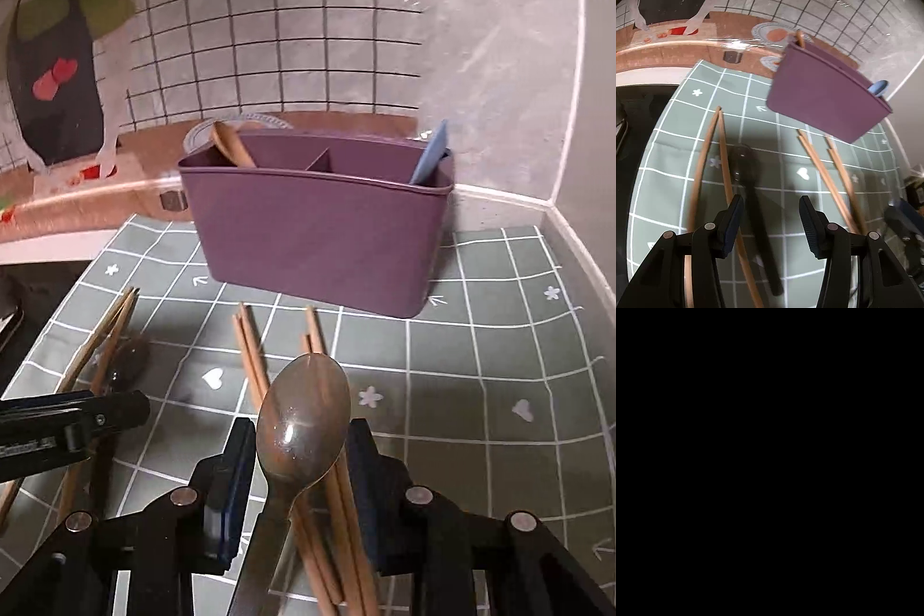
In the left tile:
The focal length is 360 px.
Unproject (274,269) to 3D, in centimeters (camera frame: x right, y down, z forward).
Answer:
(-2.5, -2.9, 26.3)

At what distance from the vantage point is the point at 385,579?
0.13 metres

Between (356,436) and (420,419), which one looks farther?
(420,419)

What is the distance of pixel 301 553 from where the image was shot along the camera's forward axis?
0.454 ft

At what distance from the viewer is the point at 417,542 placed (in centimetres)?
6.3

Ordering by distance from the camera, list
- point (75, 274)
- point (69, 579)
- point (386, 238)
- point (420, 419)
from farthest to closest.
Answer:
1. point (75, 274)
2. point (386, 238)
3. point (420, 419)
4. point (69, 579)

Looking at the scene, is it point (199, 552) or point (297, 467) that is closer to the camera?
point (199, 552)

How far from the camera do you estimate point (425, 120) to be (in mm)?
270

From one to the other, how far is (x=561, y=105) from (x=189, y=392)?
385 millimetres

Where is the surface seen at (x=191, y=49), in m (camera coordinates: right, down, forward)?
(-0.104, -0.240, 0.251)

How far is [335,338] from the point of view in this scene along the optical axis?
0.24 metres

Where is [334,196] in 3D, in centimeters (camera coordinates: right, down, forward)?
(1.6, -6.6, 20.3)

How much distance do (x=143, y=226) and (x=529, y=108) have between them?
1.324ft

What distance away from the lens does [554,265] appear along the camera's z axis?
0.25 metres

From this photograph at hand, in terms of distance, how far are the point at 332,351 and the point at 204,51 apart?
286mm

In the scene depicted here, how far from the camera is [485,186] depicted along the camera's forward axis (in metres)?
0.30

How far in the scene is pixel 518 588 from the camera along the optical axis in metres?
0.04

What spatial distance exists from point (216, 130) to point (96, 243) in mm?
223

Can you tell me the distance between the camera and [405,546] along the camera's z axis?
0.204 feet

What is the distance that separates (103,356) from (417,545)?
9.78 inches

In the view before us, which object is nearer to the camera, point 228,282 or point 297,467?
point 297,467

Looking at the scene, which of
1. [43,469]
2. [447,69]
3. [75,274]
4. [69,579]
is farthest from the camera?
[75,274]

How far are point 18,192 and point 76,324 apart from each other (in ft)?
1.05
